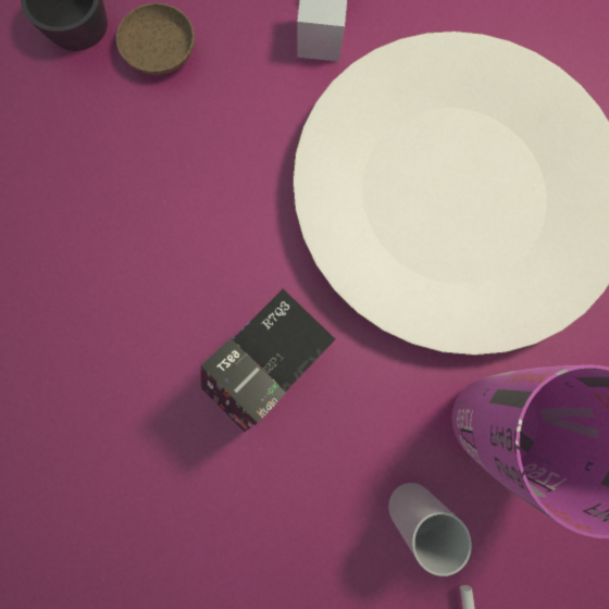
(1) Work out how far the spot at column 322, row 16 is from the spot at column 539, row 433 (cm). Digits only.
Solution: 34.3
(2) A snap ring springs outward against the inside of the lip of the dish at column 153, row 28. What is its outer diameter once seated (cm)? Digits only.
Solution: 5.8
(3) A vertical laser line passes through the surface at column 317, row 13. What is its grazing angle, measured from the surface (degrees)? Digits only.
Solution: 90
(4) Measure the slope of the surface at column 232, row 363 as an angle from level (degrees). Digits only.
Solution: 17
